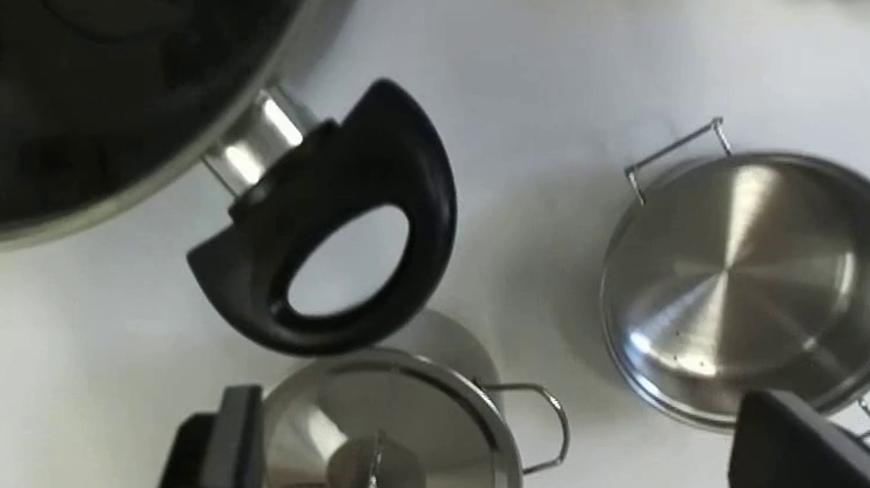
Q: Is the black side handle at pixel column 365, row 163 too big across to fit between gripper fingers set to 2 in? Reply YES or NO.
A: YES.
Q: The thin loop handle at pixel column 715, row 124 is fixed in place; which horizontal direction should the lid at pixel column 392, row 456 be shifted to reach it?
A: Right.
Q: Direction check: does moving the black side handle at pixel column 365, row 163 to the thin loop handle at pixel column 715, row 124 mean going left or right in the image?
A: Right.
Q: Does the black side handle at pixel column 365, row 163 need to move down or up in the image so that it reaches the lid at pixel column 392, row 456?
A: Down.
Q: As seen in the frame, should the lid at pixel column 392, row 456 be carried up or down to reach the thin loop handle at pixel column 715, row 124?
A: Up.
